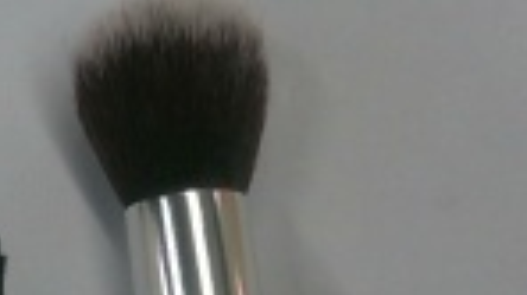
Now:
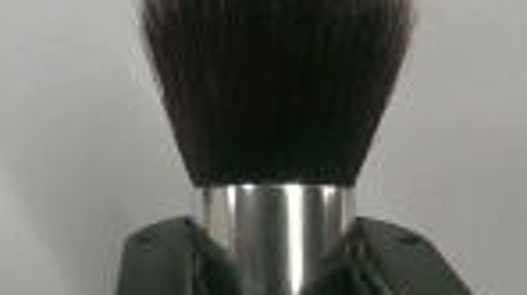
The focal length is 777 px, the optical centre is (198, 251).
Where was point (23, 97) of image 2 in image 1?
out of view
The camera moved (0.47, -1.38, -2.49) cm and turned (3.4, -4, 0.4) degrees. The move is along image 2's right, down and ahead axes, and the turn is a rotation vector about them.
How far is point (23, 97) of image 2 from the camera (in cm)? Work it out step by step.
Match in image 1: out of view, so can't triangulate
Depth: about 18.8 cm
